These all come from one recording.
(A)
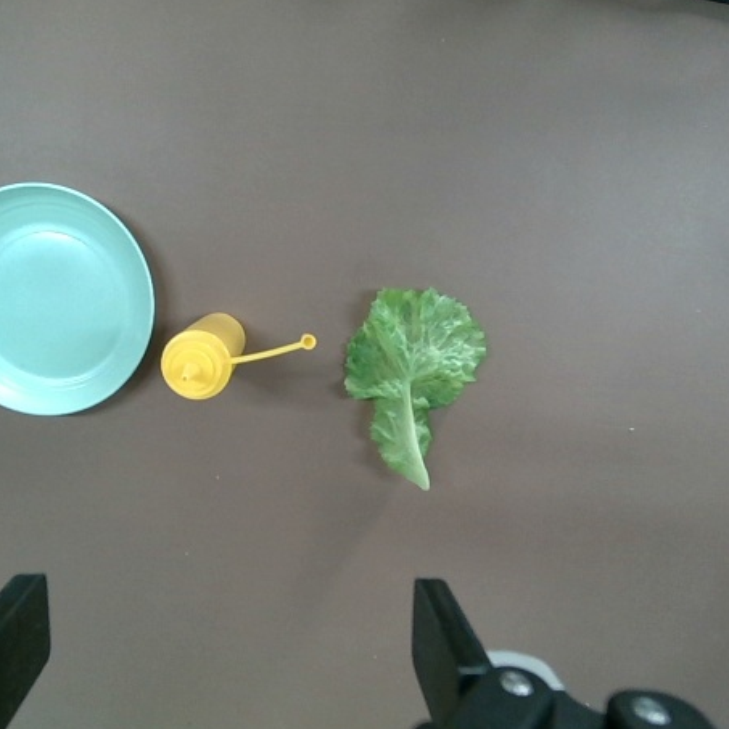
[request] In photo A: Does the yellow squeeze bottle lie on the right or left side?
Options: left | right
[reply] left
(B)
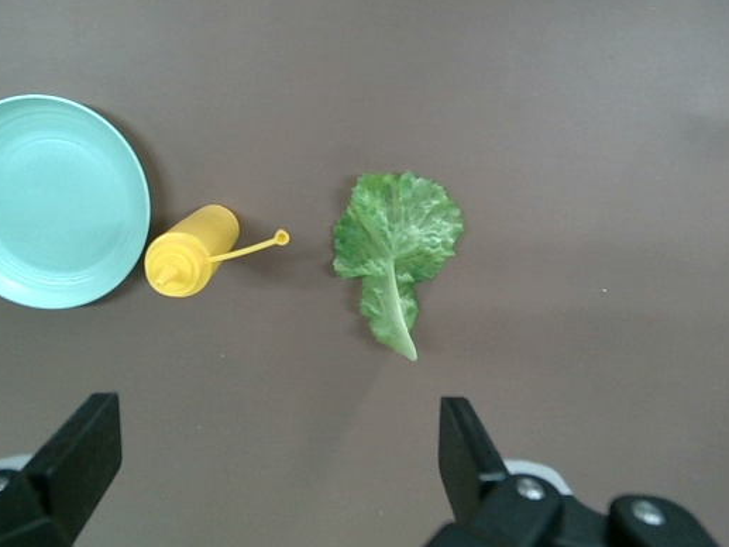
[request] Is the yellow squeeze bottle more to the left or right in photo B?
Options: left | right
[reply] left
